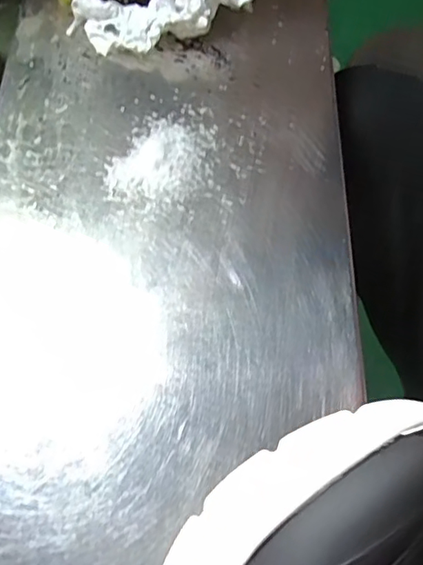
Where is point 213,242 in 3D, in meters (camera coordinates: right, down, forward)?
(0.002, -0.025, 0.335)

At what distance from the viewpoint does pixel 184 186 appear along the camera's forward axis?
0.349m

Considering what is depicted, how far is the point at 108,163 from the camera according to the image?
0.354m

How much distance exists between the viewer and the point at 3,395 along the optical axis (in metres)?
0.295

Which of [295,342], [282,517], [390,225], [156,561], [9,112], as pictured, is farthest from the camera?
[390,225]

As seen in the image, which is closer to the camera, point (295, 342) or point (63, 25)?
point (295, 342)

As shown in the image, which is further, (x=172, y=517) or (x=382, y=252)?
(x=382, y=252)

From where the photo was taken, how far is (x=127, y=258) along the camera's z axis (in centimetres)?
32.9

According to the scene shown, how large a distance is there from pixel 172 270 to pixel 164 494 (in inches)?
4.85

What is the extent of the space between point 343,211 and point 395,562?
0.227 metres

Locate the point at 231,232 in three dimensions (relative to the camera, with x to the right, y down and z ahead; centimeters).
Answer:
(1.3, -3.1, 33.7)

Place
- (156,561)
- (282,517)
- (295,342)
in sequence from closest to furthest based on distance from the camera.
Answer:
(282,517) < (156,561) < (295,342)

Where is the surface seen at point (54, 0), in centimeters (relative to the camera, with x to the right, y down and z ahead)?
(-11.8, -21.3, 40.7)

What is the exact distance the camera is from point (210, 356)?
30.4cm

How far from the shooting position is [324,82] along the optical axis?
15.25 inches

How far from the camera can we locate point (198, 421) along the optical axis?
29.0 cm

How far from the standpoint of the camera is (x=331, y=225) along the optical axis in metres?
0.341

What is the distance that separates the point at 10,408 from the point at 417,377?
29.7 centimetres

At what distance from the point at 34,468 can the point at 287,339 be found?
148 mm

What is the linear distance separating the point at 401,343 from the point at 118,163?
25.6cm

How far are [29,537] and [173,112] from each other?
267 mm

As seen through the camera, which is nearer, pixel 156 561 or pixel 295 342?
pixel 156 561

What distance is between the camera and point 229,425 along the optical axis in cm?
28.9
